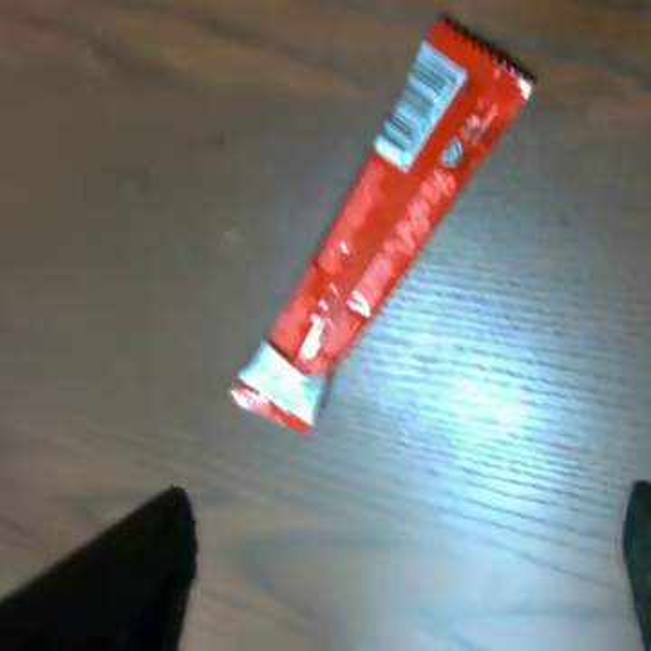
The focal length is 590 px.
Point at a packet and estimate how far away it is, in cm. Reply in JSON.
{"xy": [377, 245], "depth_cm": 19.1}
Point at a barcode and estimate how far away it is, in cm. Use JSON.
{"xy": [420, 85], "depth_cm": 17.1}
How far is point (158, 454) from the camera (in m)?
0.28
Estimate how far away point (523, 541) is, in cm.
23.5
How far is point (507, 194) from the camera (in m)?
0.18
